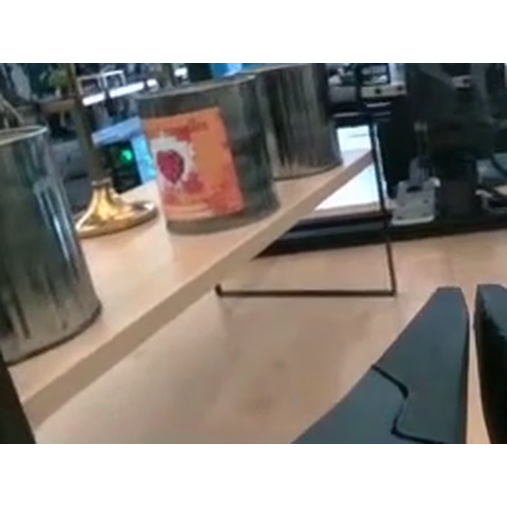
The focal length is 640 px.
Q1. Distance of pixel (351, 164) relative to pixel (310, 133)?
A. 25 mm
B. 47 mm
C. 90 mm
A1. B

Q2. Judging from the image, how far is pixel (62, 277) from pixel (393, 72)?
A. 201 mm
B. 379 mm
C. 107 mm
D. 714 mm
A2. B

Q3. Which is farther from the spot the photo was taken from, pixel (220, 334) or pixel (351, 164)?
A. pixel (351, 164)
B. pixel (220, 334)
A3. B

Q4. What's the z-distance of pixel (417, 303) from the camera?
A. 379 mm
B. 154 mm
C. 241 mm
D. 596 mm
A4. D

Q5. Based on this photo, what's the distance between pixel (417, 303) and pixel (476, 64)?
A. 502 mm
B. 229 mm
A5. B

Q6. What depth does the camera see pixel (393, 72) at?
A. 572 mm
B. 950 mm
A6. A

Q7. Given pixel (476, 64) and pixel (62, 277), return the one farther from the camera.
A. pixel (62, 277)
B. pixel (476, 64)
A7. B

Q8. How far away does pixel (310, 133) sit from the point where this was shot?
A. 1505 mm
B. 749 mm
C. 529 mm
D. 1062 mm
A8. C

